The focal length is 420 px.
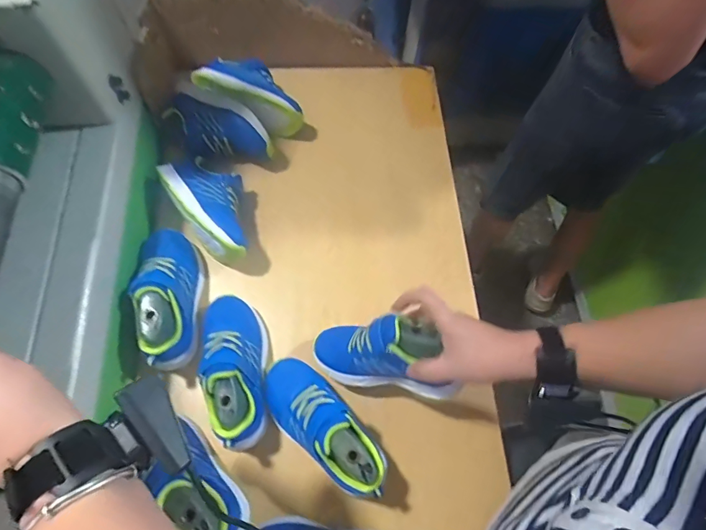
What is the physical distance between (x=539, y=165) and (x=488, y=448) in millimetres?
526

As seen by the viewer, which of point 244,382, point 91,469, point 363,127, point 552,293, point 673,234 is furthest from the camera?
point 552,293

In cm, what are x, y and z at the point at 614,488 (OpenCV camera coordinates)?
(15.0, 12.8, 24.2)

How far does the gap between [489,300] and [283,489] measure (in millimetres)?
973

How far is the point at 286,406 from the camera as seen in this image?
19.89 inches

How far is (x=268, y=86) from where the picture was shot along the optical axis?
0.69 m

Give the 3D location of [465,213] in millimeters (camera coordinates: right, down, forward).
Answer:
(389, -177, 1459)

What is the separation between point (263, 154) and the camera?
26.03 inches

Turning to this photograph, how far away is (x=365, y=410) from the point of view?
0.55 meters

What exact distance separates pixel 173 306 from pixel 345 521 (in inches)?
13.09

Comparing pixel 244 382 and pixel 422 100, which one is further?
pixel 422 100

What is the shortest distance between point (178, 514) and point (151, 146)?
49.6 cm

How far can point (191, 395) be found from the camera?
54.8cm

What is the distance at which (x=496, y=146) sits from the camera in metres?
1.45

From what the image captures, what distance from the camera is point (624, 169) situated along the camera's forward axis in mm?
804

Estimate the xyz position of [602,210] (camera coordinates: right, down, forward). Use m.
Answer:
(0.608, -0.132, 1.029)

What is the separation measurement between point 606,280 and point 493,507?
0.90 metres

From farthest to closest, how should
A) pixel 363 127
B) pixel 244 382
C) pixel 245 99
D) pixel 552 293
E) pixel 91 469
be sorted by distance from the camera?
pixel 552 293 > pixel 363 127 > pixel 245 99 > pixel 244 382 > pixel 91 469

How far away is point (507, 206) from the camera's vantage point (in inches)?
37.42

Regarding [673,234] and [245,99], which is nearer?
[245,99]

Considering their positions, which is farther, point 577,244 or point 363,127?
point 577,244

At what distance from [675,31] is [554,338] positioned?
1.075 feet

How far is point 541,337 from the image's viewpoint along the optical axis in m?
0.43
